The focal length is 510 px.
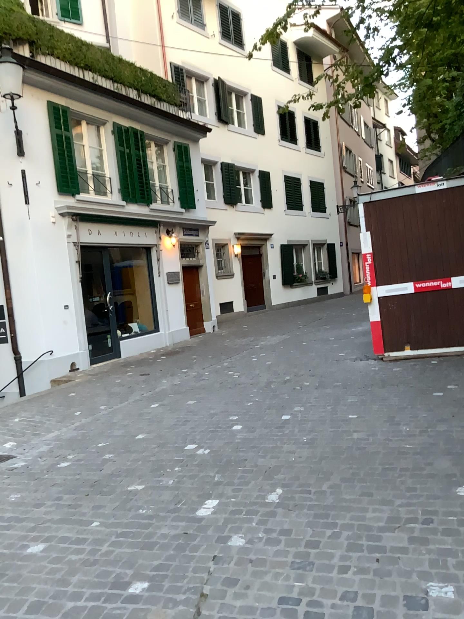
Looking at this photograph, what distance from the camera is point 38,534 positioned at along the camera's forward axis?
3139mm

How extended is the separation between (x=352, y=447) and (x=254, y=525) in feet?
4.65

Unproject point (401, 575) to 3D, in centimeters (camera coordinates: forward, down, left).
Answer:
(231, 122, -76)

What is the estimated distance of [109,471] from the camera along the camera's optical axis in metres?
4.15

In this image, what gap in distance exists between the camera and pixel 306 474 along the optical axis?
3.64 meters

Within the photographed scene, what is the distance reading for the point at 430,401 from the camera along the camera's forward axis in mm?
4840

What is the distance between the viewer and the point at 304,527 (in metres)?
2.84

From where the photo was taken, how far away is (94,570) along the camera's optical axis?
2654 mm

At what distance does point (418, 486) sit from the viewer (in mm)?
3217

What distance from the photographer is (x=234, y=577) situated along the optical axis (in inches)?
96.3

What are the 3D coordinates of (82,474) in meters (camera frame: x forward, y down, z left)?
(4.16, 1.38, 1.20)

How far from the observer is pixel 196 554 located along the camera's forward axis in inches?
106

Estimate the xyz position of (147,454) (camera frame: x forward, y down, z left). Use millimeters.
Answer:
(4477, 1320, 726)

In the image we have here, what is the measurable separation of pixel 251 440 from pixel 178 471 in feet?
2.77
